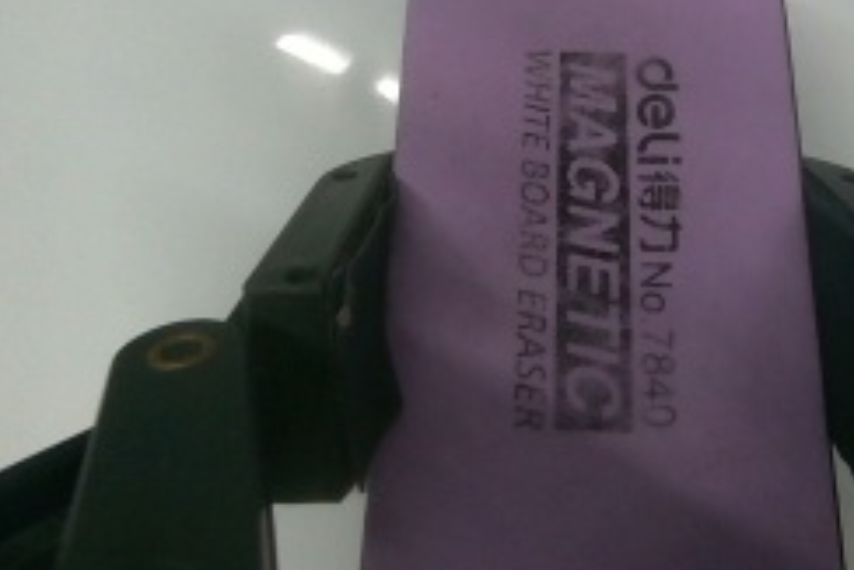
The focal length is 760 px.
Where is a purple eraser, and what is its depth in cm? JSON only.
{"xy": [603, 463], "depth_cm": 7.4}
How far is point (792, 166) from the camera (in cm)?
8.0
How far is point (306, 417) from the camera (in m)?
0.07
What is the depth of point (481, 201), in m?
0.08
